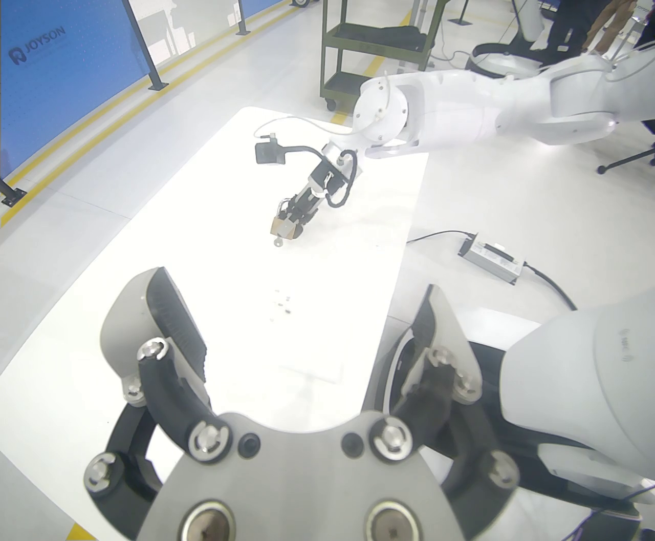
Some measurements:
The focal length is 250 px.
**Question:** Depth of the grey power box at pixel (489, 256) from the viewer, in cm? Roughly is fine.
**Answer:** 113cm

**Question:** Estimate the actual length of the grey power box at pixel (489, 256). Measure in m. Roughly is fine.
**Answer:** 0.28m

